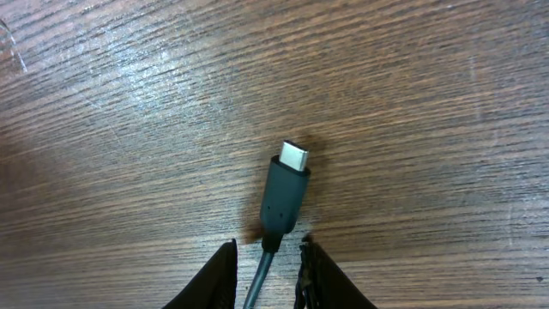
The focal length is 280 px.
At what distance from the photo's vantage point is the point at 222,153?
0.093 metres

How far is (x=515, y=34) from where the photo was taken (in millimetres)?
66

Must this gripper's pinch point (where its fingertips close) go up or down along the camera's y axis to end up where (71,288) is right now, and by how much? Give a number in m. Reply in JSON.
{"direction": "down", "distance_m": 0.032}

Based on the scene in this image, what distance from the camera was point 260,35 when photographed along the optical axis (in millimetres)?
78

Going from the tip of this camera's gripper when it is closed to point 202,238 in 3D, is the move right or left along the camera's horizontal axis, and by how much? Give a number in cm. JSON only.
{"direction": "left", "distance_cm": 2.7}

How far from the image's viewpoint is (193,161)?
0.316 ft

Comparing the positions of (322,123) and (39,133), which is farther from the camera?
(39,133)

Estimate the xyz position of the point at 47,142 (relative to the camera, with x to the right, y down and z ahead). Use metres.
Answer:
(-0.087, -0.005, 0.107)

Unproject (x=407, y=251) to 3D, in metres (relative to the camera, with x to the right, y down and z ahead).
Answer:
(0.044, 0.032, 0.090)

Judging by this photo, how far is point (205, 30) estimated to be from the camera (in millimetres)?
80

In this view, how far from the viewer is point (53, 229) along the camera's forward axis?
0.407 feet

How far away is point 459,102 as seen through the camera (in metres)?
0.073

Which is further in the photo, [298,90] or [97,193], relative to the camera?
[97,193]

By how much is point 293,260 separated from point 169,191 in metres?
0.052

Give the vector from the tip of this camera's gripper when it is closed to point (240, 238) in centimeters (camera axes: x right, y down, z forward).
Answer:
(-1.1, -0.4, 0.8)

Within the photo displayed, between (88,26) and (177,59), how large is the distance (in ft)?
0.105

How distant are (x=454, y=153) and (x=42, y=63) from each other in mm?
136

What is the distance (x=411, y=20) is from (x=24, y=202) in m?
0.163

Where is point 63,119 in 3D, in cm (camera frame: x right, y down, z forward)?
(-7.7, -1.3, 10.2)

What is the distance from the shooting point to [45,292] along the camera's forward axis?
0.142 metres

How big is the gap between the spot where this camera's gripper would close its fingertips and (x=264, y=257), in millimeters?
6

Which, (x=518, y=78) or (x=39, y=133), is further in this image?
(x=39, y=133)

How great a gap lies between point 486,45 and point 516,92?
1.4cm

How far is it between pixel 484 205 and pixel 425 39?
0.167 feet

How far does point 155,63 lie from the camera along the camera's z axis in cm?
8.7
